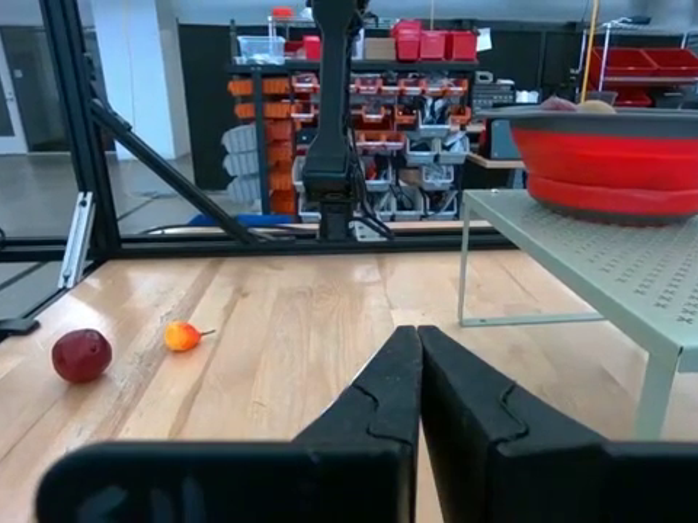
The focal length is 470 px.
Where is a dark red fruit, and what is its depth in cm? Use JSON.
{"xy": [83, 347], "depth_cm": 41.0}
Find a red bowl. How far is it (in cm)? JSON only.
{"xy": [626, 167], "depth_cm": 32.4}
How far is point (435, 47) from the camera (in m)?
2.274
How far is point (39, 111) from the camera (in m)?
4.815
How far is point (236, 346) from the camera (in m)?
0.484
